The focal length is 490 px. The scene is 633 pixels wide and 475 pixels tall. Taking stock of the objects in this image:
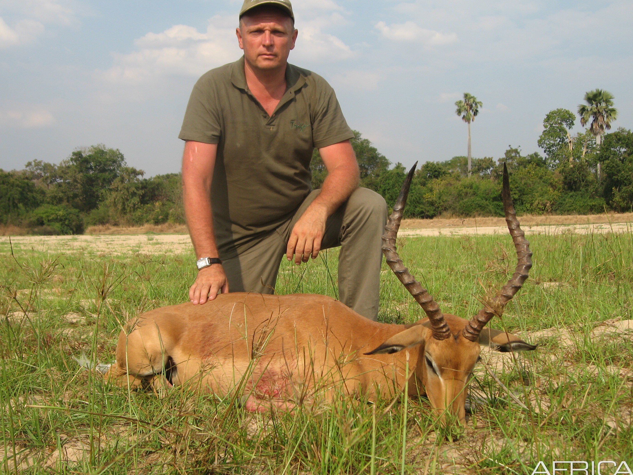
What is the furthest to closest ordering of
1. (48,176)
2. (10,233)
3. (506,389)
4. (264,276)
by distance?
(48,176)
(10,233)
(264,276)
(506,389)

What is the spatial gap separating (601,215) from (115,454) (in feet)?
87.7

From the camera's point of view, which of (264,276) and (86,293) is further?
(86,293)

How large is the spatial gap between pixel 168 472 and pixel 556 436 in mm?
1794

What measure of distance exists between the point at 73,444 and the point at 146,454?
0.53m

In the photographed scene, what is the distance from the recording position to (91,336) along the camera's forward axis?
469cm

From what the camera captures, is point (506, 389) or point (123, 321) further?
point (123, 321)

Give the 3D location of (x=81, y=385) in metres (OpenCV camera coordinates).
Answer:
(-1.56, 0.98, 3.28)

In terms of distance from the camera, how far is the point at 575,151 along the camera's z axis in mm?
48300

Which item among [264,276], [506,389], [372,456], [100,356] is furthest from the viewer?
[264,276]

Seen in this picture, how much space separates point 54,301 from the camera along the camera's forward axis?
6.11m

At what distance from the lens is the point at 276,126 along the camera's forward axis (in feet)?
15.6

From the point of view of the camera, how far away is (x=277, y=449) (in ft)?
7.74

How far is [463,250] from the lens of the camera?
10096 mm

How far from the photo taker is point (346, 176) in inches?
180

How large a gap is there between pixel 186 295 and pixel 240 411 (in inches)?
137

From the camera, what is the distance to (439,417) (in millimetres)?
2608

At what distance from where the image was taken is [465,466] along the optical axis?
7.38 feet

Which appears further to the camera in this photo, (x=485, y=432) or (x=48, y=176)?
(x=48, y=176)

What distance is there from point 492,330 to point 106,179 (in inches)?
2487

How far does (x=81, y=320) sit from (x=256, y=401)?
3.54m

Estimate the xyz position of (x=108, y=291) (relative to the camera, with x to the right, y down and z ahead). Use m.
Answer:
(-1.04, 0.27, 2.48)

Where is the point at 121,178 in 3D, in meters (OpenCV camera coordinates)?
(-23.15, -7.07, 58.44)
